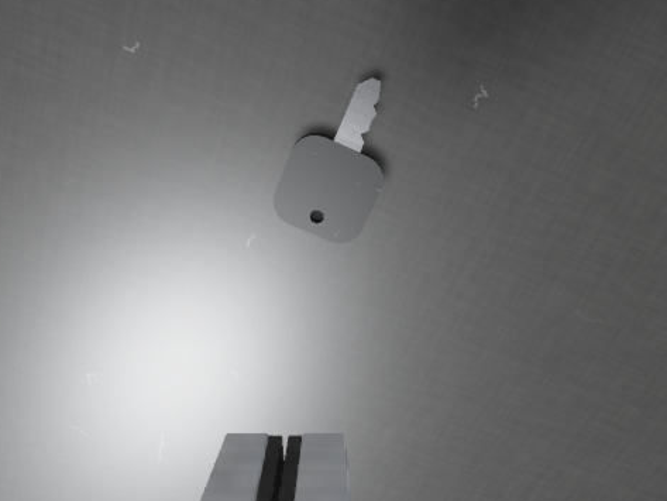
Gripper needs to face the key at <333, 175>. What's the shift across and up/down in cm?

right 0.5 / up 2.7

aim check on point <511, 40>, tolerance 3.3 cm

No

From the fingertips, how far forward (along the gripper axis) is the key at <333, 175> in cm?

8.6

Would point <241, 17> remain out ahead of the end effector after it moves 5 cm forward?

Yes

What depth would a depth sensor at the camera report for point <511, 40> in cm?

15.9

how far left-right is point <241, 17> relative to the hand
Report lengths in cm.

left 1.7

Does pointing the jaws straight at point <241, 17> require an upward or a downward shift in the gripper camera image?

up

